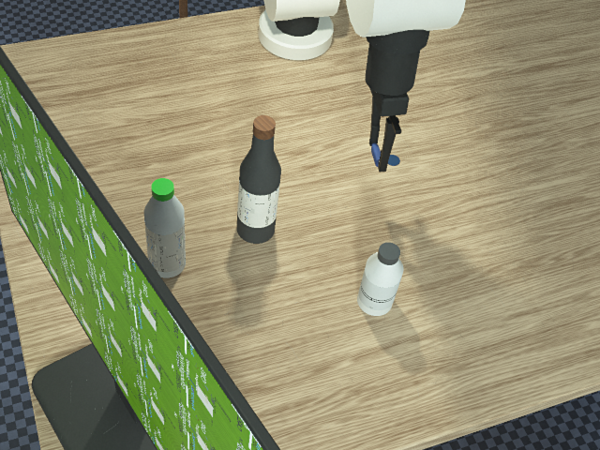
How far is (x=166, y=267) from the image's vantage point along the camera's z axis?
47.07 inches

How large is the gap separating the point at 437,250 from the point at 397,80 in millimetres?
328

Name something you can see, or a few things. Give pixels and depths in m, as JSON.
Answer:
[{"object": "bottle", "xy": [259, 185], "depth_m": 1.163}]

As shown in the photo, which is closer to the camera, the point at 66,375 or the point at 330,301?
the point at 66,375

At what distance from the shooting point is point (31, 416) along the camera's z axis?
190.9 cm

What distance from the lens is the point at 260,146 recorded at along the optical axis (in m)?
1.124

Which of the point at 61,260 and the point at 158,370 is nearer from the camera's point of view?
the point at 158,370

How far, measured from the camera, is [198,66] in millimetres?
1511

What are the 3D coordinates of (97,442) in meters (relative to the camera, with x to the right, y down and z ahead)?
(-0.257, 0.276, 1.040)

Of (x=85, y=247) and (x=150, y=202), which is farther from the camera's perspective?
(x=150, y=202)

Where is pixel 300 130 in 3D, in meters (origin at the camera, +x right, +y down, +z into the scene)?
(0.001, -0.164, 1.432)

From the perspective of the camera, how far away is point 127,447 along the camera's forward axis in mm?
1040

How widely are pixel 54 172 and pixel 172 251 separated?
40.0cm

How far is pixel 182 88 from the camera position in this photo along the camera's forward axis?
4.822ft

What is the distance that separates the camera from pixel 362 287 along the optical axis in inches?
46.67

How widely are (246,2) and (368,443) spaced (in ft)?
7.122

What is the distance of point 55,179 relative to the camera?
2.603 ft

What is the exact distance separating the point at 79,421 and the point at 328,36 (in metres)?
0.850
